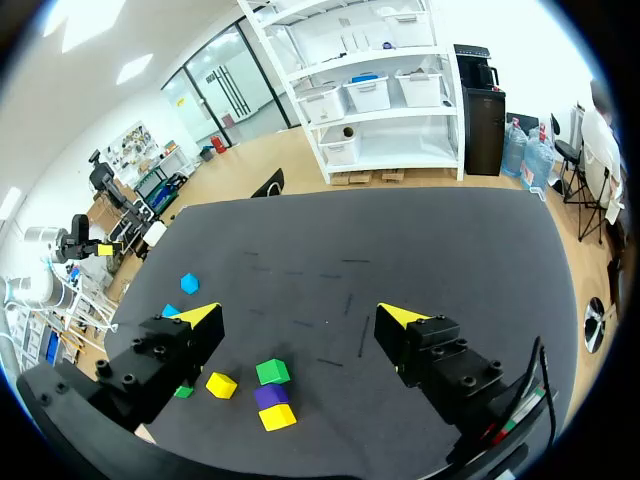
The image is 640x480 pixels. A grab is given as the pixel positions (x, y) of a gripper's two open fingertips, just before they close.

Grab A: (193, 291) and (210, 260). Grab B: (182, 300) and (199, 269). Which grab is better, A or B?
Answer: B

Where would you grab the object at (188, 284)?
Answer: [[190, 299], [192, 273]]

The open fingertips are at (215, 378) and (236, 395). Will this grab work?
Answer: Yes

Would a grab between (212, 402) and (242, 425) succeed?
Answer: No

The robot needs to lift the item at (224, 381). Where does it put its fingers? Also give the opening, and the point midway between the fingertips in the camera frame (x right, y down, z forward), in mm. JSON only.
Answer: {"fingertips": [[217, 405], [235, 368]], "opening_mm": 75, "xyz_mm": [-120, 235, 239]}

